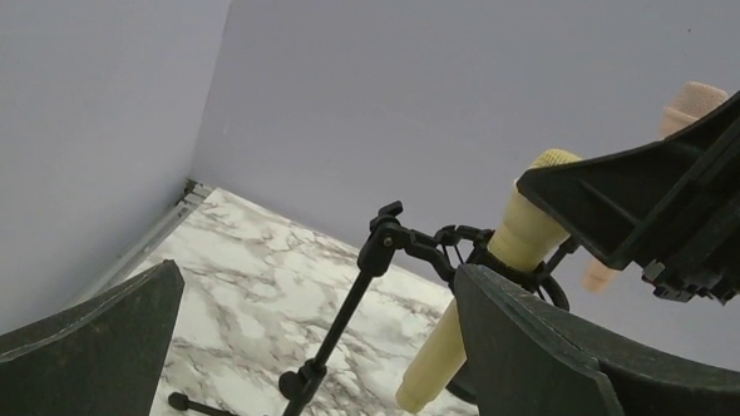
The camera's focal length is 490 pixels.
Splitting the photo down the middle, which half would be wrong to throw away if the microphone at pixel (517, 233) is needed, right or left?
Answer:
right
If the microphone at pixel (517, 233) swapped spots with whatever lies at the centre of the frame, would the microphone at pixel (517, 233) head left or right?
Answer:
left
